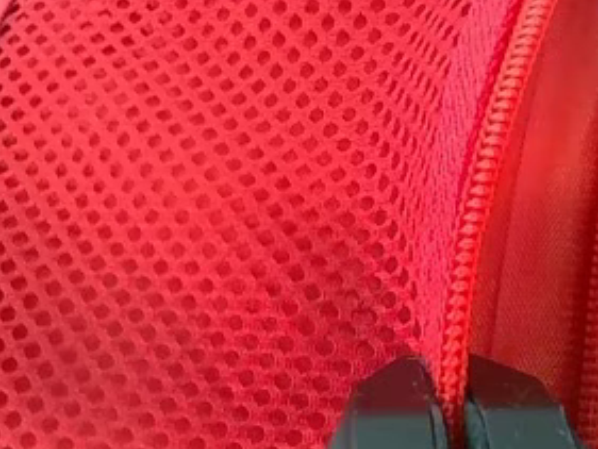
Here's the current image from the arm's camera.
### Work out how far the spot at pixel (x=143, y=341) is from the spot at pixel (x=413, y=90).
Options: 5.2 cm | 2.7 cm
5.2 cm

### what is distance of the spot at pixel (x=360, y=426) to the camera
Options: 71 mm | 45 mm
71 mm

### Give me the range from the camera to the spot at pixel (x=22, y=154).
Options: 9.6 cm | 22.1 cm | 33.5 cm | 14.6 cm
14.6 cm

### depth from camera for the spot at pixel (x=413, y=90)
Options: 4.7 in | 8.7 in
4.7 in

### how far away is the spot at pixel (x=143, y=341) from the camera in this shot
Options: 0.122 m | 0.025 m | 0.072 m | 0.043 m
0.122 m

